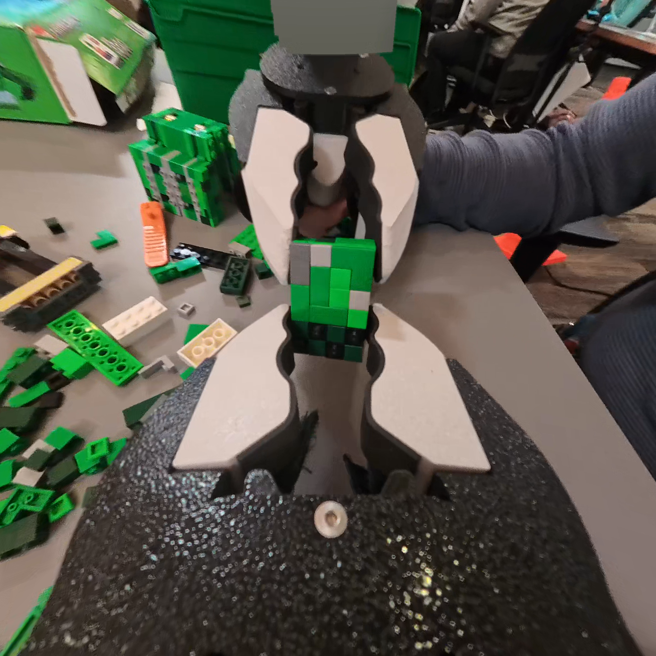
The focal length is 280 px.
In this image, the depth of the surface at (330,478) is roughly 14.4 cm.
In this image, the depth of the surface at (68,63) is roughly 26.3 cm.
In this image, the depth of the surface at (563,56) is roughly 191.3 cm.
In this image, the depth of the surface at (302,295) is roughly 11.1 cm.
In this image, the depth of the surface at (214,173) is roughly 22.0 cm.
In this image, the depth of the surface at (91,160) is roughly 27.7 cm.
